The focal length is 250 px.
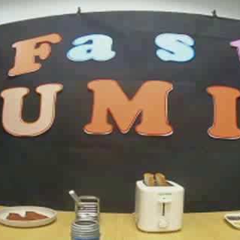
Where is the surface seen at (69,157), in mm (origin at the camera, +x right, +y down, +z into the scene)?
(-185, 152, 882)

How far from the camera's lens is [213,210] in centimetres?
80.2

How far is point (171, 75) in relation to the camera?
3.037ft

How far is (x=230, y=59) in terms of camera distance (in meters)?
0.931

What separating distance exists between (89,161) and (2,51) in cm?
71.2

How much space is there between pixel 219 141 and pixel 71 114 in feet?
1.834

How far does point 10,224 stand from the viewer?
23.39 inches

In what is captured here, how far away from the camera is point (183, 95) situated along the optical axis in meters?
0.904

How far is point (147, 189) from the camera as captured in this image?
0.615 metres

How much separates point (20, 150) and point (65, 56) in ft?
1.554

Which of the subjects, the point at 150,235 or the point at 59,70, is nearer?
the point at 150,235

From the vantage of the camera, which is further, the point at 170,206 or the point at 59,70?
the point at 59,70

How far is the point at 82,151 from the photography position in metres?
0.884

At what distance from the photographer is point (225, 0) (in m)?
1.151

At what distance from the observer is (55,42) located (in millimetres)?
999

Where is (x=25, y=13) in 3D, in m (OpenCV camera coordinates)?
(-0.484, -0.689, 1.156)

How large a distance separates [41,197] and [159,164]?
0.466 metres

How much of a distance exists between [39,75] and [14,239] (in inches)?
28.35

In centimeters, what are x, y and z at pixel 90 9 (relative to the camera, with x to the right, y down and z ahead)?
(-13.3, -65.4, 113.1)

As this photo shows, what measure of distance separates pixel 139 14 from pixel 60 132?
26.63 inches
